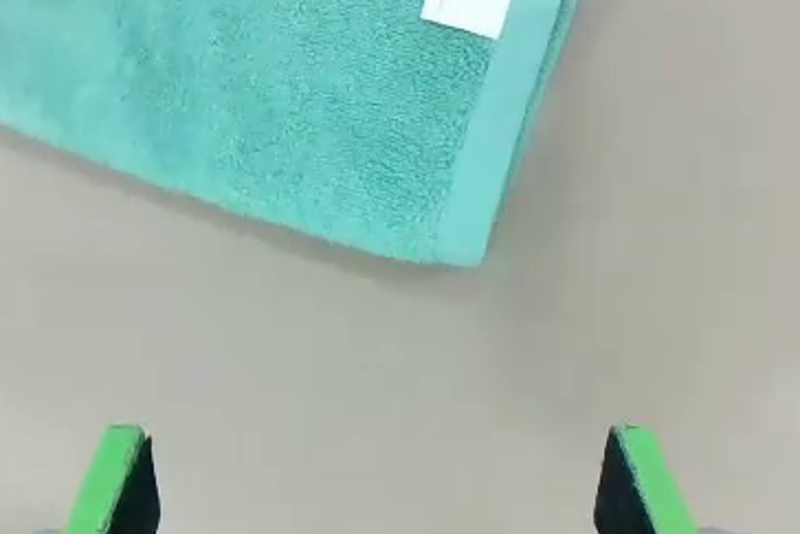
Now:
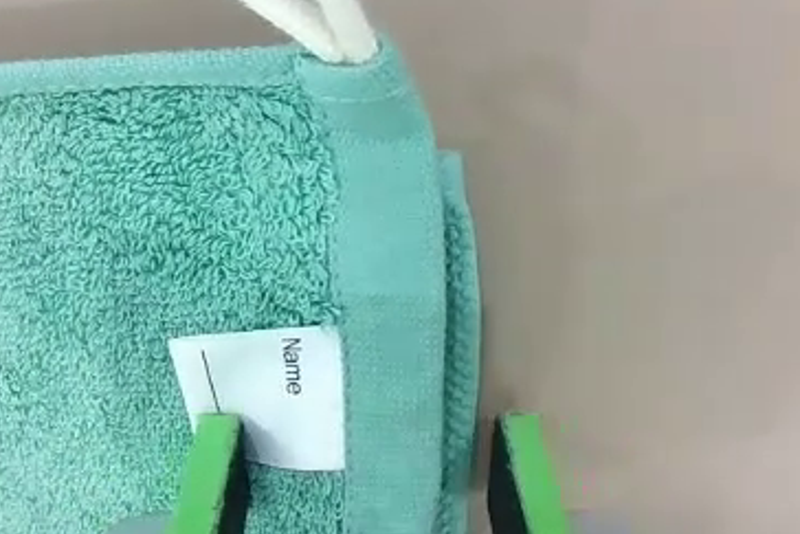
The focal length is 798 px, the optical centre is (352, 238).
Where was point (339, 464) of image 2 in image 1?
[495, 36]
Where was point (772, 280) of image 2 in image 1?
[716, 31]
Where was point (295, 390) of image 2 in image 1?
out of view
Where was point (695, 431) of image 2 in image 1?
[665, 96]
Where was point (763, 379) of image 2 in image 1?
[704, 82]
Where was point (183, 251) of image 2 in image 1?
out of view
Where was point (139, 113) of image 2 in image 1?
out of view
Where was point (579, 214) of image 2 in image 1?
out of view
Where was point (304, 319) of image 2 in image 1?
out of view
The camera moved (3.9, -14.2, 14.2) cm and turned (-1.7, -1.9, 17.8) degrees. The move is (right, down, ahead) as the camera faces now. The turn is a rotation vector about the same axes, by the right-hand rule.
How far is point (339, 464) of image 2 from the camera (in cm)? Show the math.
Match in image 1: (495, 36)
Lens distortion: small
Without the rotation = (495, 36) rotated by (1.7, 1.9, -17.8) degrees = (450, -29)
Disparity in y = -29 - 464 = -493 px
Pixels from centre = -29 - 238 = -267 px
Depth = (focal length · move down - pixels from centre · move ahead) / disparity = (798 · (-14.2) - (-267) · 14.2) / (-493) = (-11331.6 - (-3791.4)) / (-493) = -7540.2 / (-493) = 15.3 cm
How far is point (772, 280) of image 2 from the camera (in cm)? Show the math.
Match in image 1: (716, 31)
Lens distortion: too large to triangulate
Depth by eye ≈ 14.3 cm
